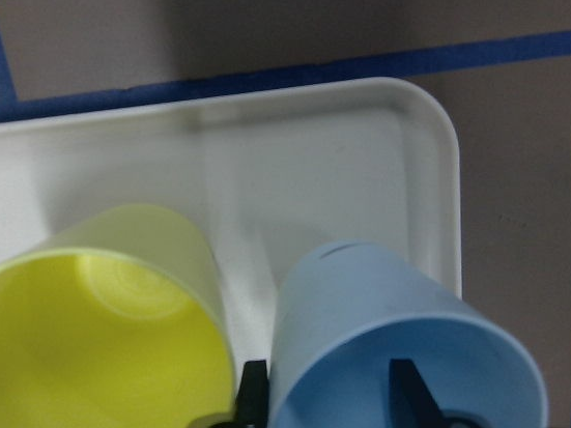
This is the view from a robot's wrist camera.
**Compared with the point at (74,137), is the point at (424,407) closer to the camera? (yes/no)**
Yes

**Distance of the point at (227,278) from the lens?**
Roughly 211 millimeters from the viewpoint.

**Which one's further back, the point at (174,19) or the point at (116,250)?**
The farther one is the point at (174,19).

